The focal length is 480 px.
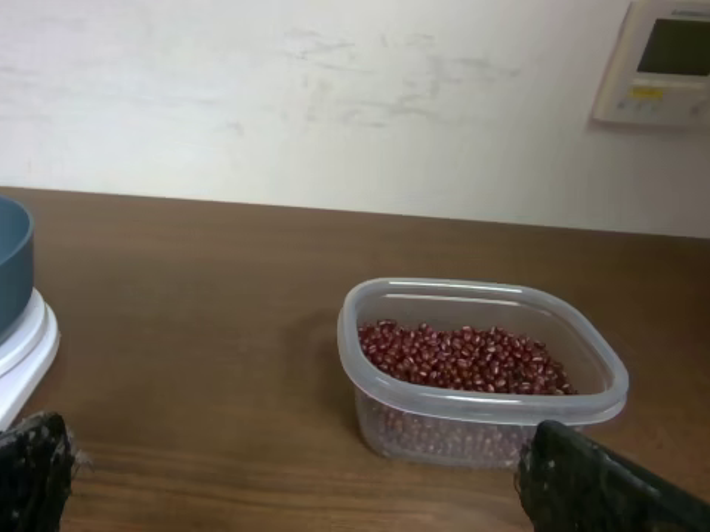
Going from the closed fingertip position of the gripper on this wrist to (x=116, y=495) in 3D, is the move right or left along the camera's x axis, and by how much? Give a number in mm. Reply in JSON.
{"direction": "left", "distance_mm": 121}

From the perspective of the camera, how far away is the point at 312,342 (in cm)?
39.0

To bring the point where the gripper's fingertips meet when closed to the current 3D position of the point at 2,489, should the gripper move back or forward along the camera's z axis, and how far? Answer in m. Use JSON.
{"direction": "back", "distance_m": 0.026}

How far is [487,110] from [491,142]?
4.0 cm

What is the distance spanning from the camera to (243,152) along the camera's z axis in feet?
1.91

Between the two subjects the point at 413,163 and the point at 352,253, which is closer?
the point at 352,253

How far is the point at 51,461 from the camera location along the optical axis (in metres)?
0.08

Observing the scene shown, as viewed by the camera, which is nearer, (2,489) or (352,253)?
(2,489)

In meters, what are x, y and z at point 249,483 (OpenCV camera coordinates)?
(-0.061, 0.125, 0.270)

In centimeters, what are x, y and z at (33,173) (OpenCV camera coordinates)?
(-41.4, -11.9, 57.4)

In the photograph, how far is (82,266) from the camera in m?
0.44

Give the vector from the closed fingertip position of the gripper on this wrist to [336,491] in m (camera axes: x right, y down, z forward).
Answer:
(-0.001, 0.095, 0.181)

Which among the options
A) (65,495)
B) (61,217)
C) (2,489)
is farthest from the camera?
(61,217)

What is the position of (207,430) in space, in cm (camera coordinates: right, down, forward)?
(-9.4, 10.6, 29.8)

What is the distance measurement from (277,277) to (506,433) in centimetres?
26.6

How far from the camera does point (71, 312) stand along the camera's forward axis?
0.38 meters

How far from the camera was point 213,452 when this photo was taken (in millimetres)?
285

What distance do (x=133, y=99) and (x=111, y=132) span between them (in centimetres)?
5.1

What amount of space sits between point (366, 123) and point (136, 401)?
40.6 cm

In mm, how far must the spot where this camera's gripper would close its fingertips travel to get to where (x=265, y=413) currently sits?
238

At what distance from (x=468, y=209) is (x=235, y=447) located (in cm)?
45.3

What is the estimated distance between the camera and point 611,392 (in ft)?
0.89

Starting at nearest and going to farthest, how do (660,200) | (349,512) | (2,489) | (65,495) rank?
(2,489), (65,495), (349,512), (660,200)

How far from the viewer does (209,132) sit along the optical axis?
1.859ft

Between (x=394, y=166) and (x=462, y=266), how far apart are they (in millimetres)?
159

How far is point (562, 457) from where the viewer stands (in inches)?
3.45

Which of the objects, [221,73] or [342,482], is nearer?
[342,482]
